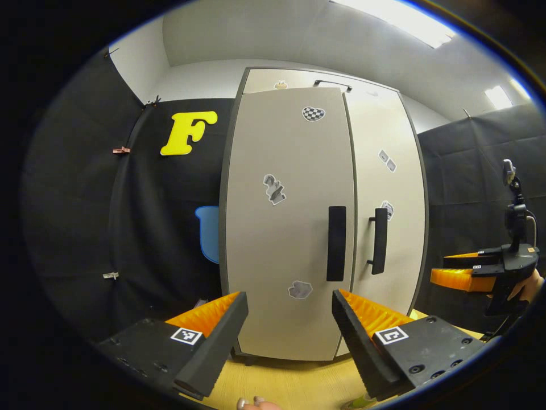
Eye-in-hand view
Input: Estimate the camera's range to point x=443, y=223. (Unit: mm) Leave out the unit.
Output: 796
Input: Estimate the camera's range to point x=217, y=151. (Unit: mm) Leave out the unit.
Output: 800
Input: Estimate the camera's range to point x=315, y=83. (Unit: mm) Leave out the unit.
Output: 425
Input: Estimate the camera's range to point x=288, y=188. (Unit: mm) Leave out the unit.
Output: 342
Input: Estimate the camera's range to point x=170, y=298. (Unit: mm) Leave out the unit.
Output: 698
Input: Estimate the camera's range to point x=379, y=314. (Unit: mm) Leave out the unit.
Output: 82
